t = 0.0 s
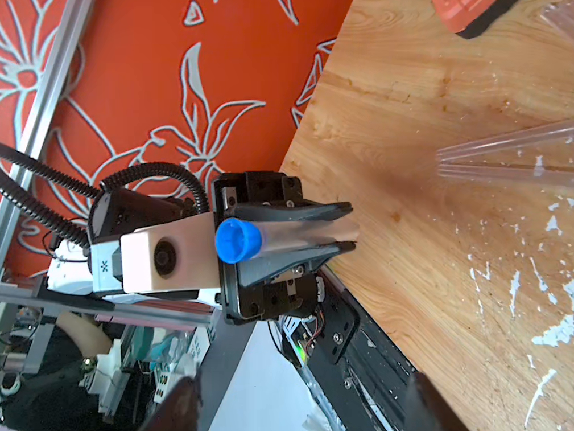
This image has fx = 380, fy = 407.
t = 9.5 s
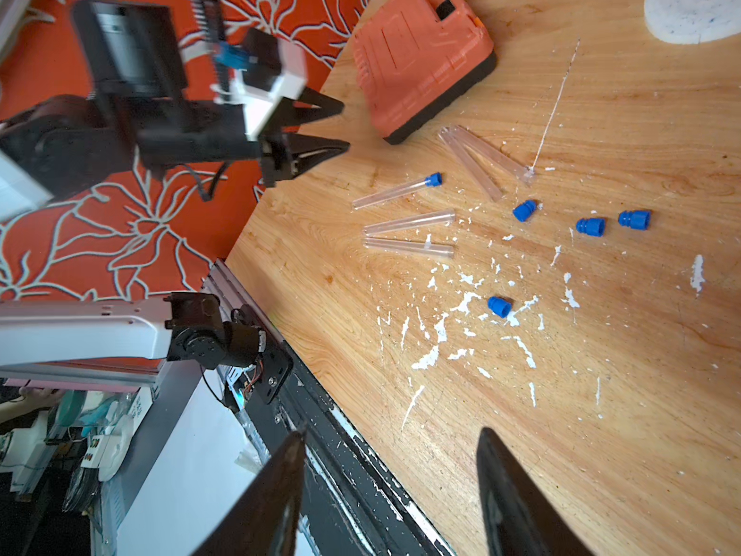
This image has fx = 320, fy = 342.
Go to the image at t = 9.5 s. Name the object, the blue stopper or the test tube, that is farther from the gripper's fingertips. The test tube
